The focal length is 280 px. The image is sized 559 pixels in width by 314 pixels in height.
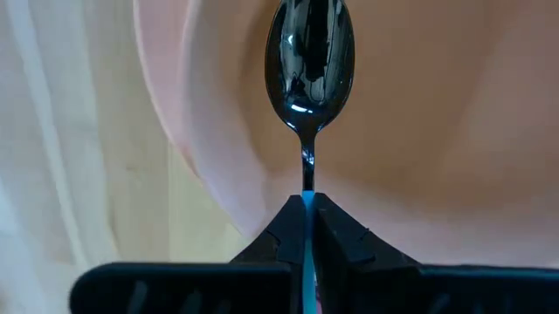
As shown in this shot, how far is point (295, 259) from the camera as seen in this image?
0.199ft

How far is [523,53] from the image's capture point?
0.427ft

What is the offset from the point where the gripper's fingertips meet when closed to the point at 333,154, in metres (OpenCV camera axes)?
(0.020, -0.022, 0.059)

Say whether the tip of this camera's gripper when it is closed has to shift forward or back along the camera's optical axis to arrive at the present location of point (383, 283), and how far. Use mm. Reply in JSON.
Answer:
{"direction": "back", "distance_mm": 64}

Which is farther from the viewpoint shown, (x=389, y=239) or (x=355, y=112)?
(x=389, y=239)

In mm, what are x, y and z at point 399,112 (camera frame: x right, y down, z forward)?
(63, -26, 151)

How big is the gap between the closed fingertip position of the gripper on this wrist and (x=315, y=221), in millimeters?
21

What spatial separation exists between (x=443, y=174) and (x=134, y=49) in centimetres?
19.0

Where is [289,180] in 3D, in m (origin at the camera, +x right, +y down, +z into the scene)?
(0.005, 0.013, 0.179)

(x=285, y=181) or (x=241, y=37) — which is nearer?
(x=241, y=37)

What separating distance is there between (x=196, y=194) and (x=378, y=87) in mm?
138

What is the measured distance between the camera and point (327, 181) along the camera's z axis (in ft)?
0.583

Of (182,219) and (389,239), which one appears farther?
(182,219)

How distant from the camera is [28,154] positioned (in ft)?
0.658

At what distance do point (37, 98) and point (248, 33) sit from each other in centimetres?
14.5

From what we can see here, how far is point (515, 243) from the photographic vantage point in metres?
0.159

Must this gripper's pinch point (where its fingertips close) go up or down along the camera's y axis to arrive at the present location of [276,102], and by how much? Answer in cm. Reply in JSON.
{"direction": "up", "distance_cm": 4.0}

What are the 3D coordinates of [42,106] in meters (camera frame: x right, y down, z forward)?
(-0.154, -0.034, 0.179)

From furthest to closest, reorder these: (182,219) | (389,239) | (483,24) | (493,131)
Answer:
(182,219) → (389,239) → (493,131) → (483,24)

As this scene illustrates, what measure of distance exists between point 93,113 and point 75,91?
0.016m

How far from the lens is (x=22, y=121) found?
0.187 meters

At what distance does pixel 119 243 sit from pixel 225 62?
18.7 cm

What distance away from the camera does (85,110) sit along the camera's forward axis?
177 mm

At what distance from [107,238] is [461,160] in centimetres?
27.0

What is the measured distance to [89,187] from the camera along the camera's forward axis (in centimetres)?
21.0

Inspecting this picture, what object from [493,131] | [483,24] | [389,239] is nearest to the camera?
[483,24]

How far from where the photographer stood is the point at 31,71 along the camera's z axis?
0.553 feet
